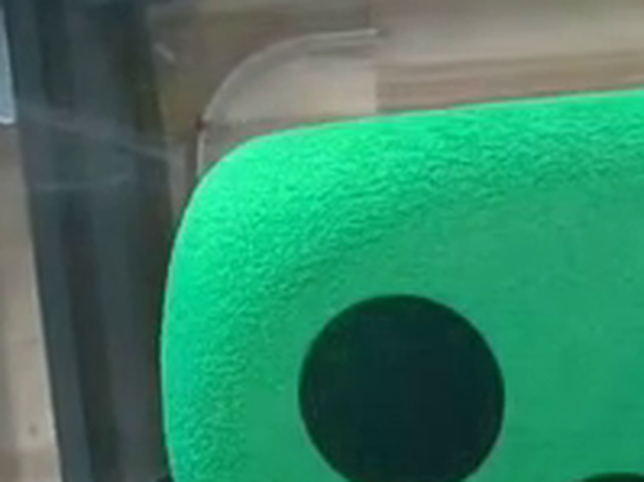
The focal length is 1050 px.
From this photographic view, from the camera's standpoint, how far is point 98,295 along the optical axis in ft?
0.706

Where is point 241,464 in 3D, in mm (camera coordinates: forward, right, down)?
(87, -6, 18)

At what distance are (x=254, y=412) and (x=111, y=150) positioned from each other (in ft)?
0.457

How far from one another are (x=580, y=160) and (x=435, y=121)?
0.012m

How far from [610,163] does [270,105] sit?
0.473 feet

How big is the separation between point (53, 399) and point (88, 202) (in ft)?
0.135

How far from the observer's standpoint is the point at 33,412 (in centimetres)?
23.3

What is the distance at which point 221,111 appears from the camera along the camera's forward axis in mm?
222

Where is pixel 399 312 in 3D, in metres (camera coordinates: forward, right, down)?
(0.084, 0.006, 0.006)

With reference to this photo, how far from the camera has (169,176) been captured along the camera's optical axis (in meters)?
0.225

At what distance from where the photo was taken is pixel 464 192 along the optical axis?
8.3 centimetres

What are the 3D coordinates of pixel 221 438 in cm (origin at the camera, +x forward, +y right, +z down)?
(8.7, -0.8, 1.6)

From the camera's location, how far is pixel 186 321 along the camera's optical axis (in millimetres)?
89

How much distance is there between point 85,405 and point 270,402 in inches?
5.49

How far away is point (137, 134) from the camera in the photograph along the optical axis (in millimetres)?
221

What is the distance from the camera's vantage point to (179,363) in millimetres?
89

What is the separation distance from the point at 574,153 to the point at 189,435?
0.039 meters

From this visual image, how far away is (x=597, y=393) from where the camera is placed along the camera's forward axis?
81 millimetres
